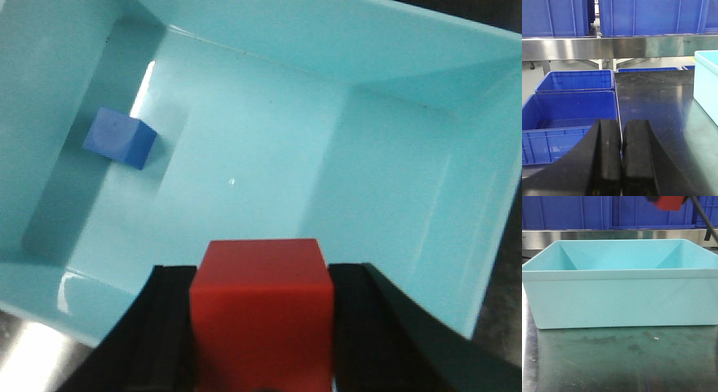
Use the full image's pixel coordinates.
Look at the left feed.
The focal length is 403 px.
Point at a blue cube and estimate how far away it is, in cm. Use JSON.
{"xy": [119, 137], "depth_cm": 30.6}
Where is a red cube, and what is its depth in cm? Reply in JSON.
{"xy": [261, 314], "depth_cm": 9.2}
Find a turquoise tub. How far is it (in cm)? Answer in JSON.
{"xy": [391, 49], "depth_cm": 26.6}
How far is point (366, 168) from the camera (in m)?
0.325
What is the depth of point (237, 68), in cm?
34.7
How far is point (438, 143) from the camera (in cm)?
32.5
